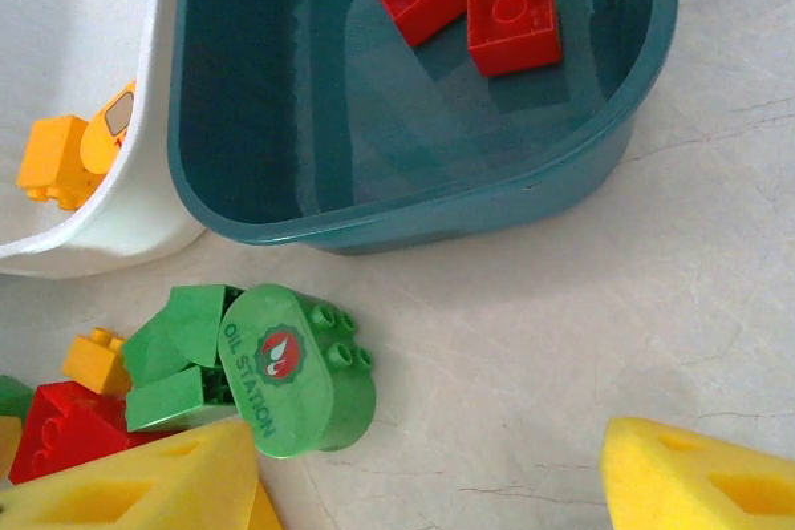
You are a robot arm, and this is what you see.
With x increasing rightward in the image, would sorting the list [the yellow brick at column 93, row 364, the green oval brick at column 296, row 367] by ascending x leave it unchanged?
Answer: Yes
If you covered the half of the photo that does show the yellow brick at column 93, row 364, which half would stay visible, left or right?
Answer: Right
